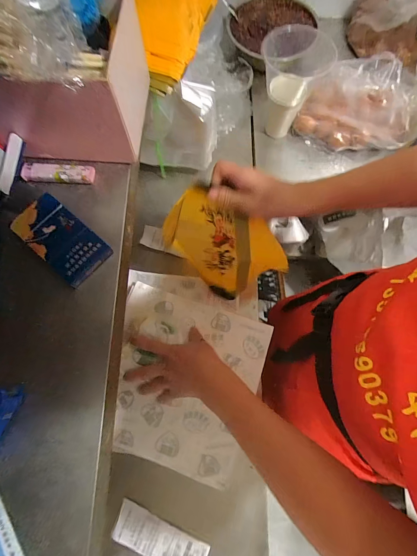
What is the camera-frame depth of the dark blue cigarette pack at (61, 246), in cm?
29.7
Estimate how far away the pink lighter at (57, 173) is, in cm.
32.2
